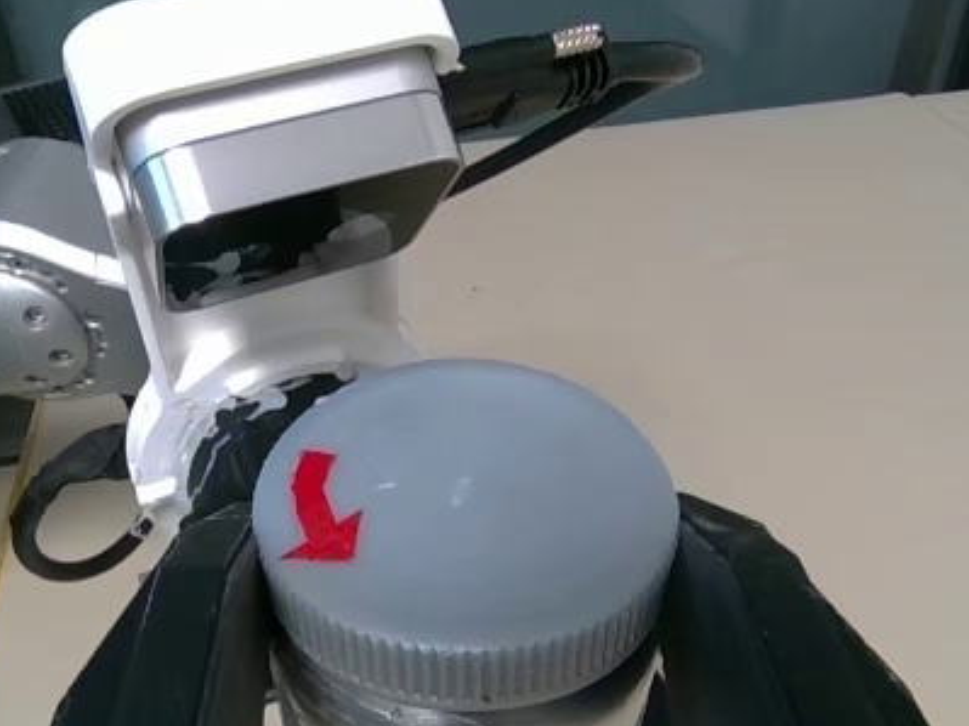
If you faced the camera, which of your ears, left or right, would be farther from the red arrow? left
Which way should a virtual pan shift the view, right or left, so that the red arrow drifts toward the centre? left
